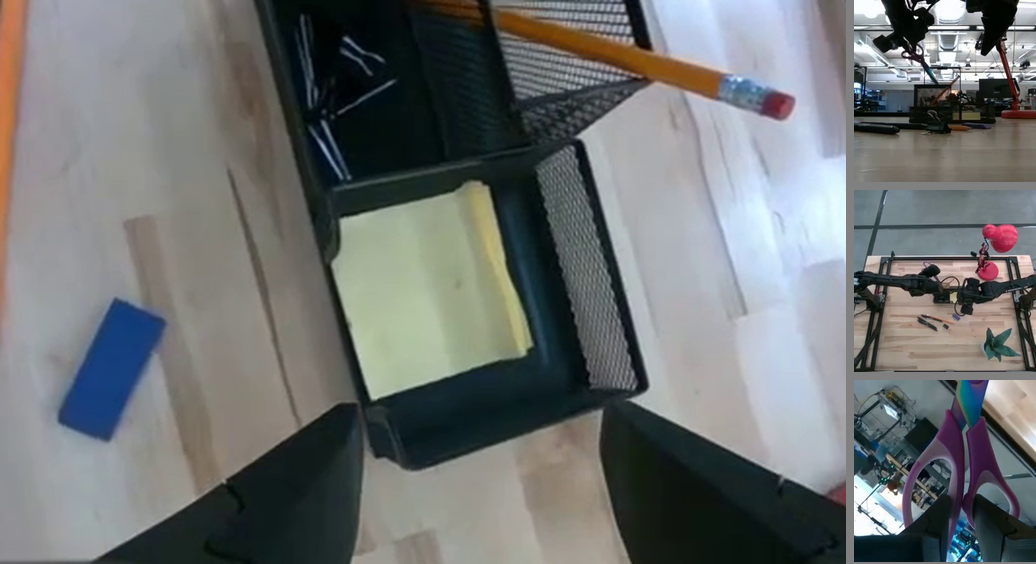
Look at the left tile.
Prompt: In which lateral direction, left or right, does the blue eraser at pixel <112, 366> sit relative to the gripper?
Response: left

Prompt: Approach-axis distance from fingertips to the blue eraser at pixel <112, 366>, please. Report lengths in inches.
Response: roughly 4.6in

